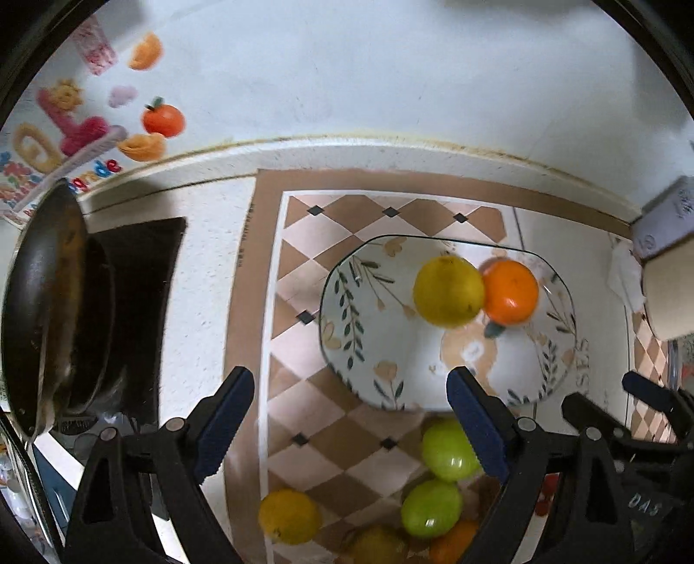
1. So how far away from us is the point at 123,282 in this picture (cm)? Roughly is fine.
about 26 centimeters
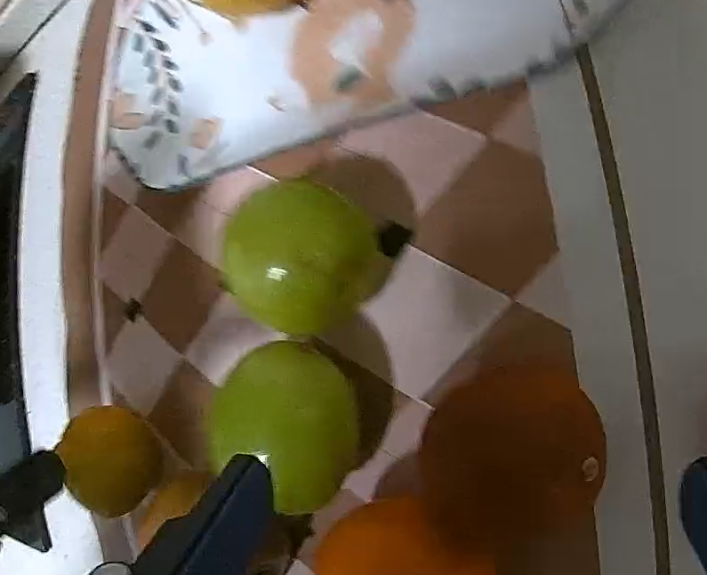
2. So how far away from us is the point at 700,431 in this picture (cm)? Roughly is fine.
about 14 centimeters
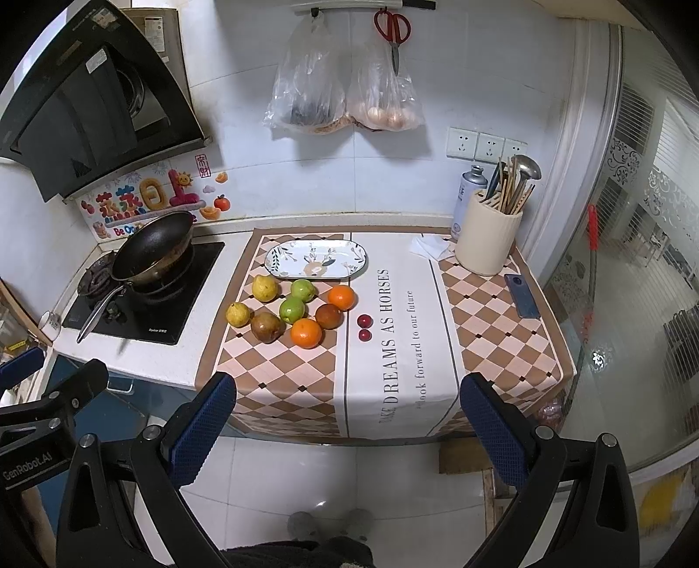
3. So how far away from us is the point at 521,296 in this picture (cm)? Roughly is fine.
about 62 centimeters
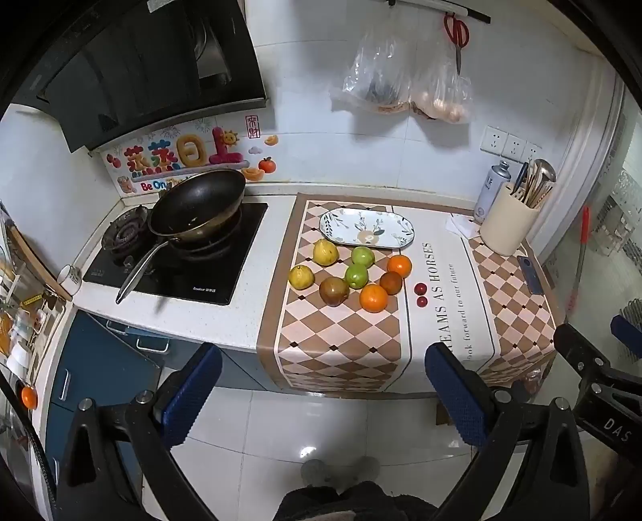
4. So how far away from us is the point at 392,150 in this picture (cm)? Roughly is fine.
about 68 centimeters
